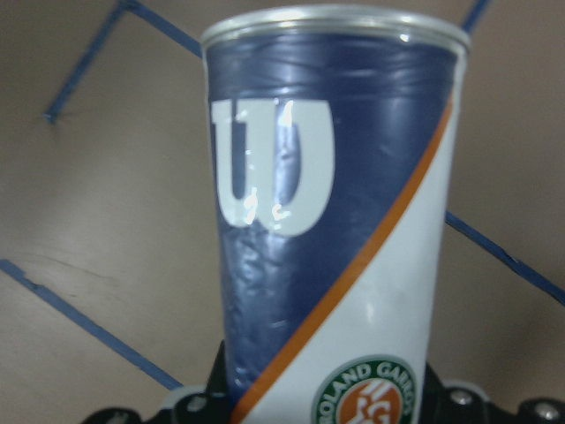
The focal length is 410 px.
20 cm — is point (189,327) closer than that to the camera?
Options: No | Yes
No
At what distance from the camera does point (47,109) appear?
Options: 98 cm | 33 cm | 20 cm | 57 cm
33 cm
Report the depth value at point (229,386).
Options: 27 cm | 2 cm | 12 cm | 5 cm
12 cm
